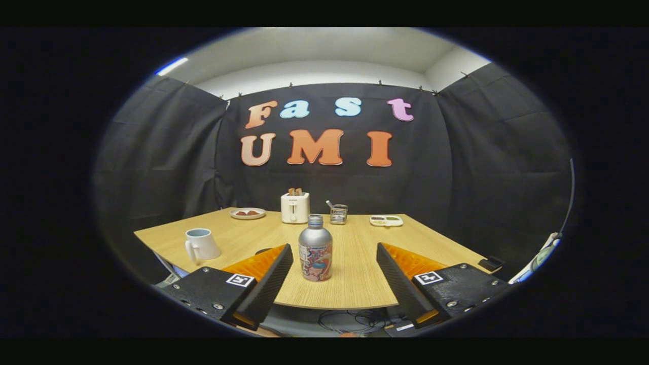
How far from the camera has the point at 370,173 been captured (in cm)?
100.9

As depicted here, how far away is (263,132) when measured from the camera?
1.079m

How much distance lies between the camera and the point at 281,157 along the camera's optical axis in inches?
42.13

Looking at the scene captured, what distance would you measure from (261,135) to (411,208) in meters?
1.210

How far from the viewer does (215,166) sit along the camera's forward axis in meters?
1.049

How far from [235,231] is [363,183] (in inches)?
31.06

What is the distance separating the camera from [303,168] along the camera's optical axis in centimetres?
105.6

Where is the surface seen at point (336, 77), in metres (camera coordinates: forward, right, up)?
(1.097, 0.066, 1.064)

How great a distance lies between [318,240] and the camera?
28.2 cm

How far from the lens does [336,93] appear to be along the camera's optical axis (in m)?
1.017

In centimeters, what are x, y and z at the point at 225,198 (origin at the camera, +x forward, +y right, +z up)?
(108.0, -80.8, -12.0)

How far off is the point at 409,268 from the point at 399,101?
1258mm

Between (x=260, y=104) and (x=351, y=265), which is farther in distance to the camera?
(x=260, y=104)

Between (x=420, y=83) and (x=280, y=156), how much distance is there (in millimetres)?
1458

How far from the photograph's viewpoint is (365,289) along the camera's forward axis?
268mm

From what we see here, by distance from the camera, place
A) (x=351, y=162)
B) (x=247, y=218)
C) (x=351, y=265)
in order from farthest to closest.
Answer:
(x=351, y=162) > (x=247, y=218) > (x=351, y=265)

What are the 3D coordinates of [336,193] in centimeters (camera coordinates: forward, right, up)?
(103.6, 4.9, -5.8)

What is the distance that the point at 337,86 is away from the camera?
1.014m

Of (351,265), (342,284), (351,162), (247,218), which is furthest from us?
(351,162)

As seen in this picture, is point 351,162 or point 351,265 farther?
point 351,162

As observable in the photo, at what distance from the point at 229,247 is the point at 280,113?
1.063 m

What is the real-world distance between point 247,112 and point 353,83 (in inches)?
35.04

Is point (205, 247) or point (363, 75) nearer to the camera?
point (205, 247)
